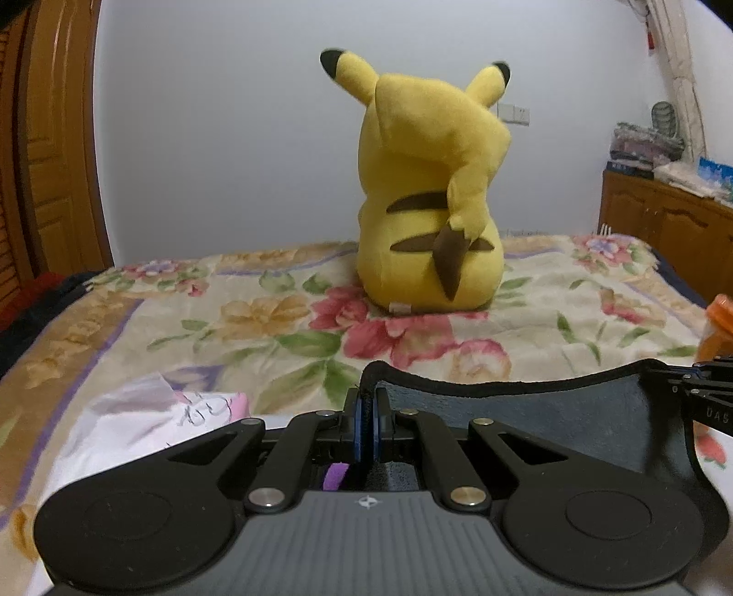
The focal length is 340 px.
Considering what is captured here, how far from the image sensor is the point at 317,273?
24.81 inches

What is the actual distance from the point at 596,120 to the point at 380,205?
1.633 m

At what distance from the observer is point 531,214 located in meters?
1.511

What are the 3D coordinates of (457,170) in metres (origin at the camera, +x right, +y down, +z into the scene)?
(0.111, -0.188, 0.399)

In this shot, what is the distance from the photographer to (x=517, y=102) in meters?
1.236

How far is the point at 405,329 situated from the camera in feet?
1.475

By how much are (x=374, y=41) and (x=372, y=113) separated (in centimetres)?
109.3

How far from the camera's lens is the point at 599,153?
4.422 feet

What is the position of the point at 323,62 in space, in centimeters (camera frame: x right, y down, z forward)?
(-8.9, -47.4, 49.9)

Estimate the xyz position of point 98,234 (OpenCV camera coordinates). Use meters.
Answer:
(-1.311, -0.401, 1.208)

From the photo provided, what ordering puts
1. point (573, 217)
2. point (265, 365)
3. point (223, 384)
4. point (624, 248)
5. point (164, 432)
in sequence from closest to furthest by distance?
point (164, 432) < point (223, 384) < point (265, 365) < point (624, 248) < point (573, 217)

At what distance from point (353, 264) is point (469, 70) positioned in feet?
3.964

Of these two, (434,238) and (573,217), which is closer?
(434,238)

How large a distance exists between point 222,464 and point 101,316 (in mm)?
553

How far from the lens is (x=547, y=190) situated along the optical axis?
145.2 cm

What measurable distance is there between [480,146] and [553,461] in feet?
1.356

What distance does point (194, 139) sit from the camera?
119.0 cm

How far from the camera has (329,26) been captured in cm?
102.7

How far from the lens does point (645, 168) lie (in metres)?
1.098

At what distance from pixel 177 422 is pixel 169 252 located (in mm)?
1533

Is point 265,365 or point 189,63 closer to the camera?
point 265,365

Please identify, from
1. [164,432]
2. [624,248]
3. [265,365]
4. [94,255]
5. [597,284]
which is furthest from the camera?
[94,255]
